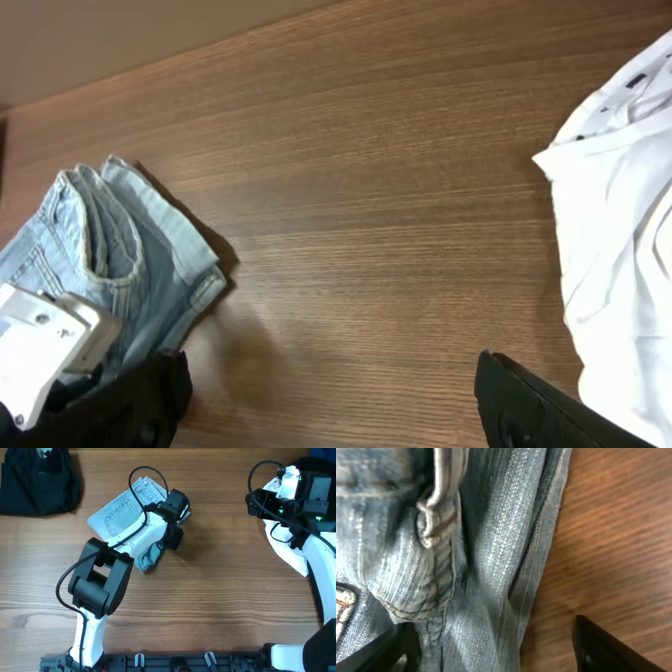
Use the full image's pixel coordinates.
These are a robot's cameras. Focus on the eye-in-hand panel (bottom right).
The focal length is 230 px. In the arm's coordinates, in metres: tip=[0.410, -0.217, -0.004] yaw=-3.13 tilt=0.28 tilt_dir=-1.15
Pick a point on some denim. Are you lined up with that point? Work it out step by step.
Denim: at (477, 539)
Going straight down, the gripper lands at: (495, 627)
Error right in the image ≈ -0.007 m
Error up in the image ≈ 0.038 m
Image right, in the arm's axes = (cos(yaw), sin(yaw)) = (cos(-3.13), sin(-3.13)) = (-1.000, -0.012)
Image up, in the arm's axes = (-sin(yaw), cos(yaw)) = (0.012, -1.000)
Move = error right × image right + error up × image up = -0.007 × (-1.000, -0.012) + 0.038 × (0.012, -1.000) = (0.007, -0.038) m
Target = tip + move = (0.410, -0.217) + (0.007, -0.038) = (0.417, -0.255) m
Distance to move = √(0.007² + (-0.038)²) = 0.039 m
Lined up (within 0.02 m)? 0.039 ≥ 0.02, so no
